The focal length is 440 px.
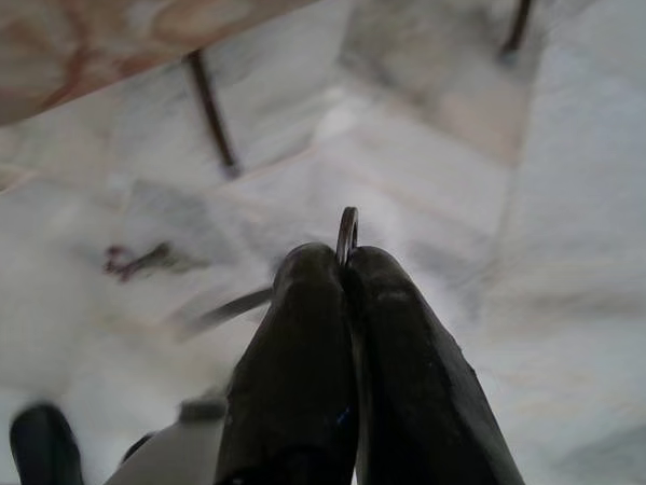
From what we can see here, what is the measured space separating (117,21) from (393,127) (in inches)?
16.78

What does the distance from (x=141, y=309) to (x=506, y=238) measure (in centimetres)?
55.5

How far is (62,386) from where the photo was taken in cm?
62.5

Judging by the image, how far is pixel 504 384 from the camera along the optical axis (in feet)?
2.089

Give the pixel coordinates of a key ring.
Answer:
(347, 230)

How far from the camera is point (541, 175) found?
0.667 metres

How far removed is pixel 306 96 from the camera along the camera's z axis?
0.673 meters

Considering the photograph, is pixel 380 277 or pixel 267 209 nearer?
pixel 380 277

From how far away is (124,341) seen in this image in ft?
2.069

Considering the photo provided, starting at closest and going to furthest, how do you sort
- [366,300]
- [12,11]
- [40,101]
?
1. [366,300]
2. [12,11]
3. [40,101]

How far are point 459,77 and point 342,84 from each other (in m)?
0.192

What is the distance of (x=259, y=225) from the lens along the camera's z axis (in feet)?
2.131

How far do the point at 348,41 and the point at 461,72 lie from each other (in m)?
0.188

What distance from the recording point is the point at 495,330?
0.642 m

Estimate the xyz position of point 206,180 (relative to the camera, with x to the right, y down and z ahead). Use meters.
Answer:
(-0.180, -0.095, 0.655)

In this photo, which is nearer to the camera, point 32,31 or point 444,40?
point 32,31

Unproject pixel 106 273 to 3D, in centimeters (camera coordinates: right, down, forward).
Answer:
(-32.6, 4.6, 64.0)

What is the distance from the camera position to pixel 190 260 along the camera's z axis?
2.110 feet
